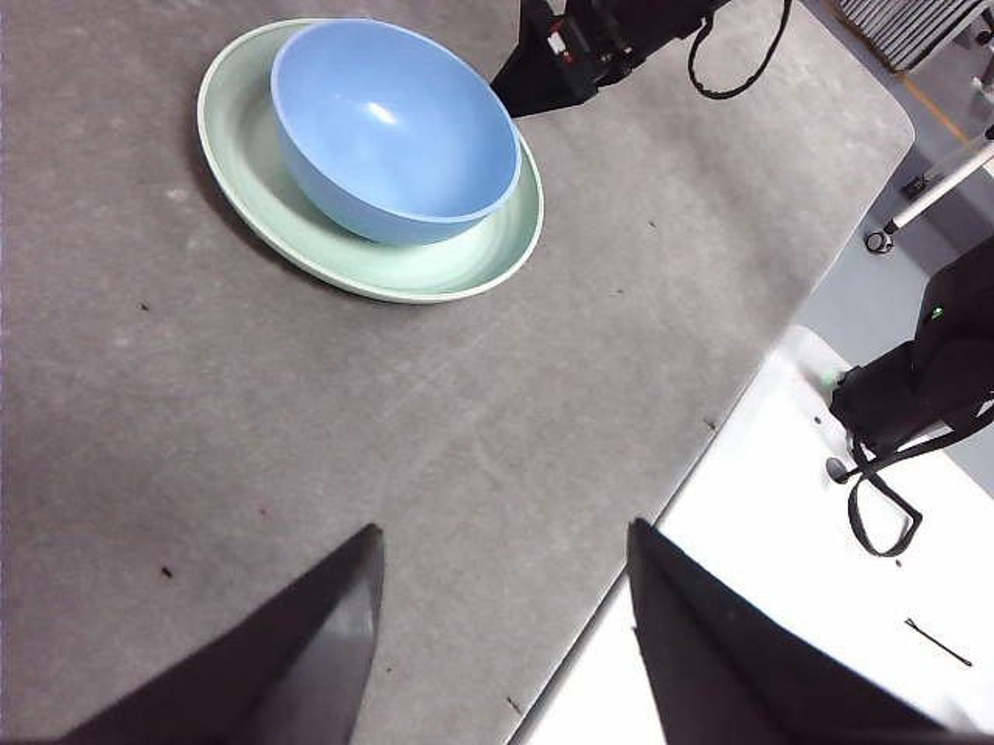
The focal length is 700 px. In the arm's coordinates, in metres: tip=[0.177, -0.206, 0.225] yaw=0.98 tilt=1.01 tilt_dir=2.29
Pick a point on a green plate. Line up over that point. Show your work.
Green plate: pixel (465, 263)
Going straight down, the gripper lands at: (314, 718)
Error right in the picture ≈ 0.048 m
Error up in the picture ≈ 0.246 m
Picture right, in the arm's axes = (cos(yaw), sin(yaw)) = (cos(0.98), sin(0.98)) = (0.557, 0.830)
Picture up, in the arm's axes = (-sin(yaw), cos(yaw)) = (-0.830, 0.557)
Move = error right · picture right + error up · picture up = 0.048 · (0.557, 0.830) + 0.246 · (-0.830, 0.557) = (-0.177, 0.177) m
Goal = tip + move = (0.177, -0.206) + (-0.177, 0.177) = (0.000, -0.029) m
Distance to move = √((-0.177)² + 0.177²) = 0.250 m
Lined up before the move (within 0.02 m)? 0.250 ≥ 0.02, so no
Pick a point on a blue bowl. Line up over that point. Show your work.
Blue bowl: pixel (395, 134)
Going straight down, the gripper lands at: (314, 718)
Error right in the picture ≈ -0.005 m, after correcting for the viewing angle (in raw pixels, the point is right of the landing spot)
Error up in the picture ≈ 0.328 m
Picture right, in the arm's axes = (cos(yaw), sin(yaw)) = (cos(0.98), sin(0.98)) = (0.557, 0.830)
Picture up, in the arm's axes = (-sin(yaw), cos(yaw)) = (-0.830, 0.557)
Move = error right · picture right + error up · picture up = -0.005 · (0.557, 0.830) + 0.328 · (-0.830, 0.557) = (-0.275, 0.179) m
Goal = tip + move = (0.177, -0.206) + (-0.275, 0.179) = (-0.098, -0.027) m
Distance to move = √((-0.275)² + 0.179²) = 0.328 m
Lined up before the move (within 0.02 m)? 0.328 ≥ 0.02, so no
